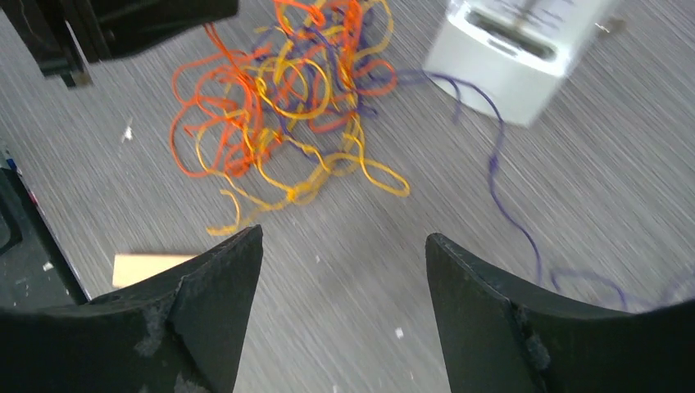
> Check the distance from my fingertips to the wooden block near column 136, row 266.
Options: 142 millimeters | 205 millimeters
205 millimeters
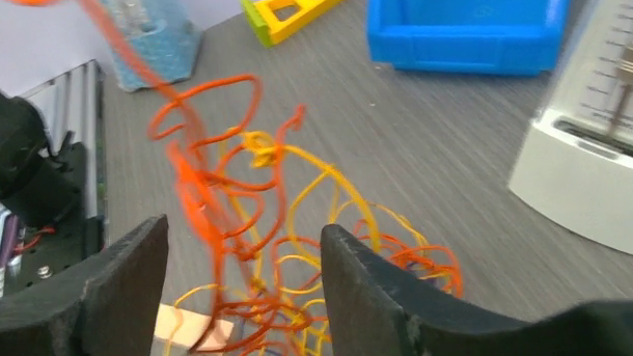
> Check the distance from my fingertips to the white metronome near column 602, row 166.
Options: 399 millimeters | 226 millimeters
226 millimeters
